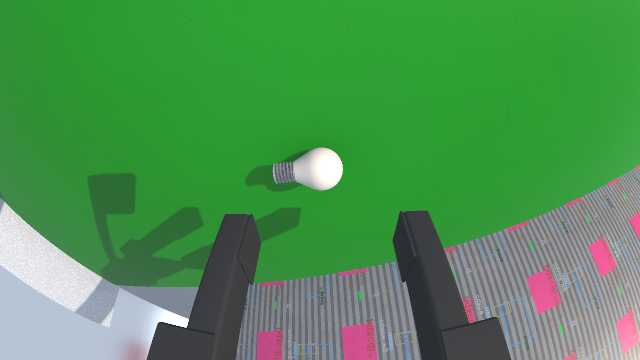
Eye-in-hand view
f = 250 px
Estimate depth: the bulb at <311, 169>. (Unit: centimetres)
12.9 cm.

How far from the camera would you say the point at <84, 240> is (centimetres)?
24.2 cm.

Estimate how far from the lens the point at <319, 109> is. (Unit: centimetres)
12.5 cm.

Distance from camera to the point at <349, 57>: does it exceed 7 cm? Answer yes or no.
Yes.

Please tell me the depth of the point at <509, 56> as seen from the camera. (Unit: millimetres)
97 mm.

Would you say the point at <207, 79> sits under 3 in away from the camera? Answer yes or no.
No.

